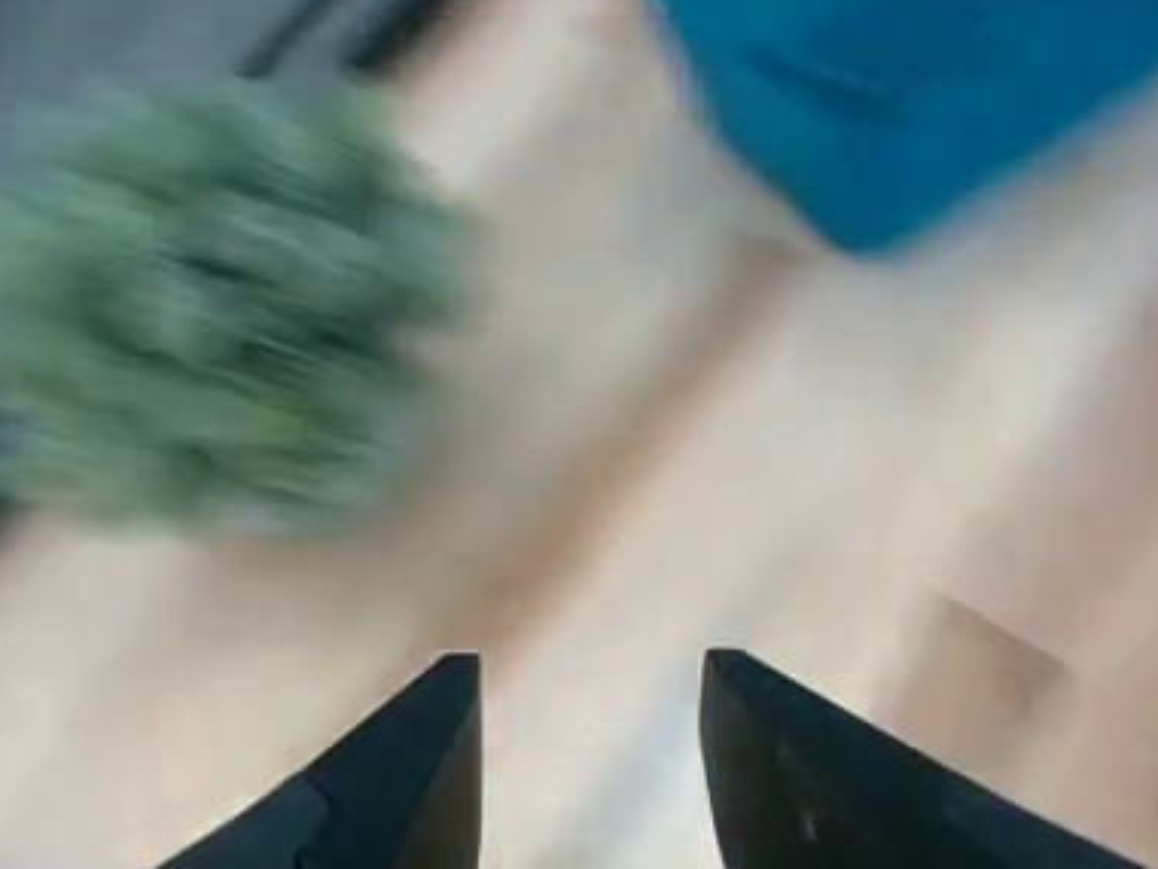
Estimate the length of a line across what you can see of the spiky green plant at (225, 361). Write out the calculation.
Physical span ≈ 11.7 cm
Endpoints: (225, 86), (225, 522)
Span in pixels = 522 - 86 = 436 px
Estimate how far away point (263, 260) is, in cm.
24.2
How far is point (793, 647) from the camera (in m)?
0.28
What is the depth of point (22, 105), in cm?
221.5
